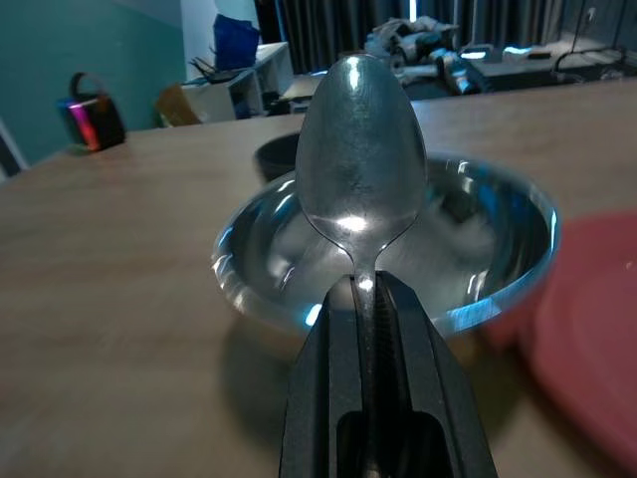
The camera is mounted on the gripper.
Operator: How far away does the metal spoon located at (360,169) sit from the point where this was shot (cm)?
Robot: ~12.8 centimetres
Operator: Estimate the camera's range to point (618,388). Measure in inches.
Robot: ~6.4 inches
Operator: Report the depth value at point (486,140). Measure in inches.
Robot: ~18.1 inches
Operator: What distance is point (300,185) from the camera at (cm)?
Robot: ~14.0 centimetres
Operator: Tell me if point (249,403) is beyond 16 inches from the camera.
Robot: No
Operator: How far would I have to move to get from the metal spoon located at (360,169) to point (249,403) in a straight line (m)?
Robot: ~0.128 metres
